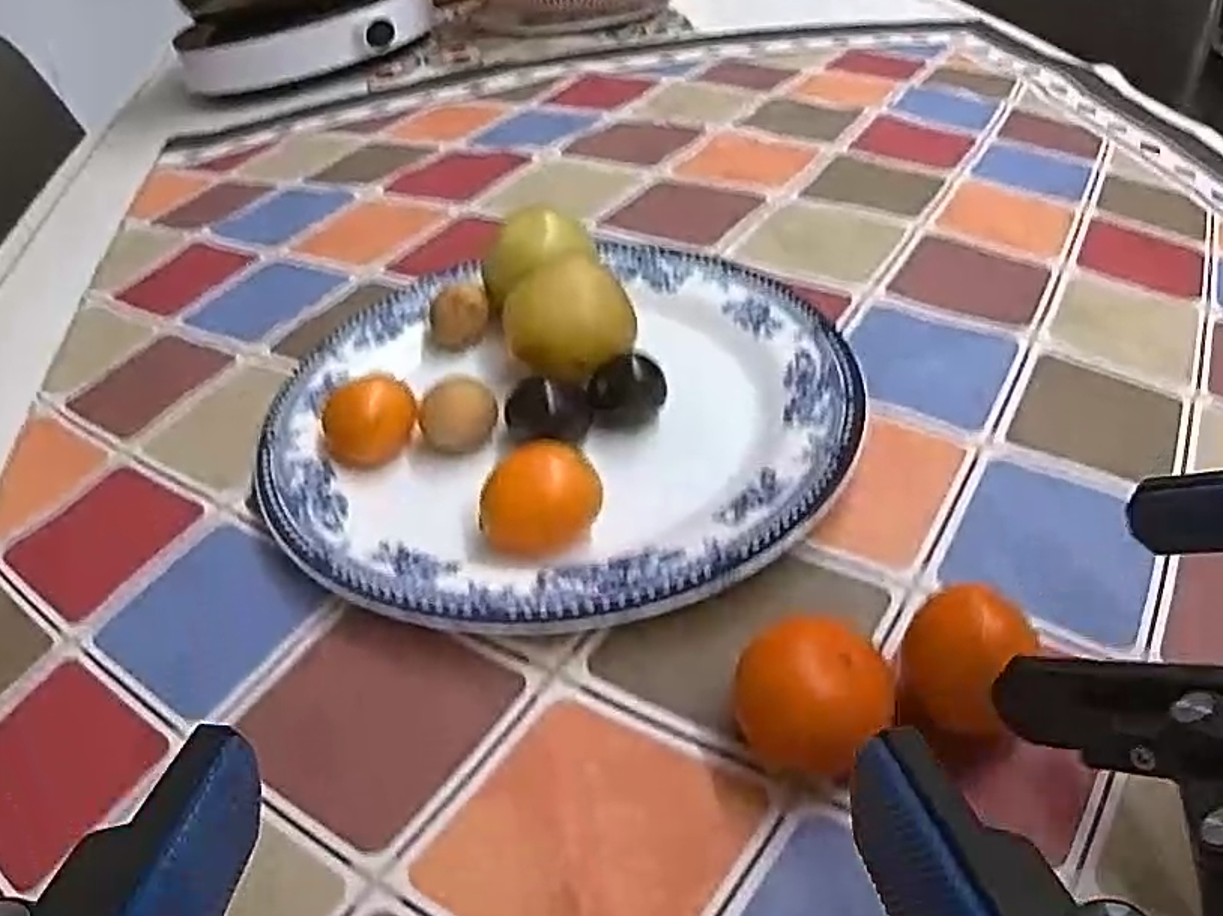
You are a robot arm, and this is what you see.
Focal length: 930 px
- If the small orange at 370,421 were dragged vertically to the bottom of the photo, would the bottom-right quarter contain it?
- No
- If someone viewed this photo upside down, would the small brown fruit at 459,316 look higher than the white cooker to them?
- Yes
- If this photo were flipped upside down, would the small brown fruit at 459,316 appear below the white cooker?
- No
